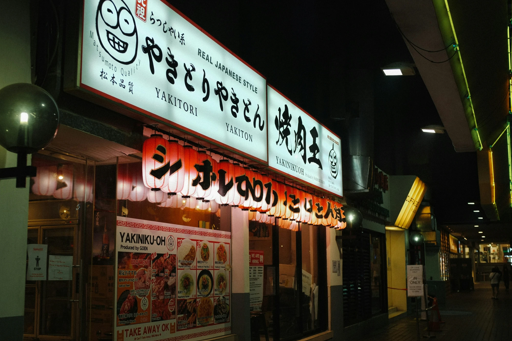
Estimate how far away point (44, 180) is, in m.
5.348
